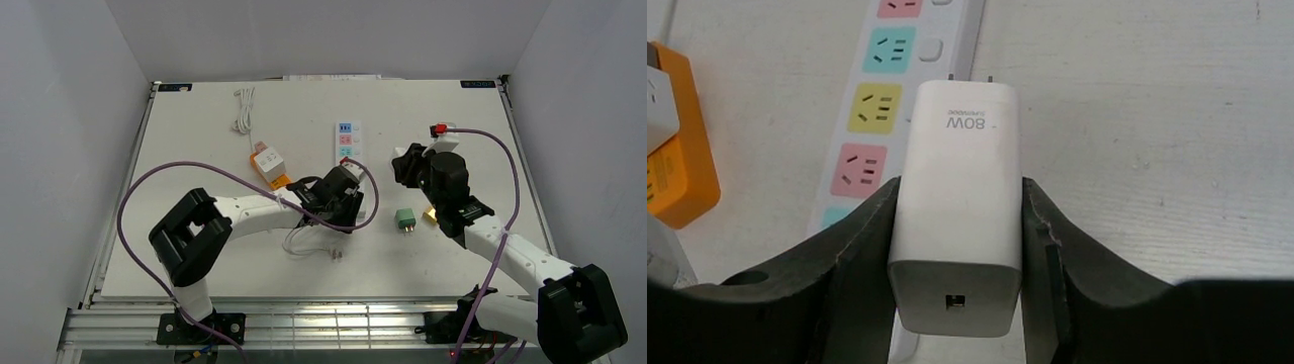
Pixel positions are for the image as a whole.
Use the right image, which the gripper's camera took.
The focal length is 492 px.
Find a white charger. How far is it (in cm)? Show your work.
Pixel: (964, 141)
Opposite edges: (954, 82), (954, 335)
Apparent size = 335 - 82 = 253 px
Real size ≈ 7.1 cm
Depth = focal length * real size / apparent size = 492 * 7.1 / 253 = 13.8 cm
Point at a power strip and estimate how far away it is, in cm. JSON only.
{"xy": [895, 79], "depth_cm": 31.9}
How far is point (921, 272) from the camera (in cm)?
11.3
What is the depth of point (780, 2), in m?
0.424
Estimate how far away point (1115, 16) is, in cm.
31.7
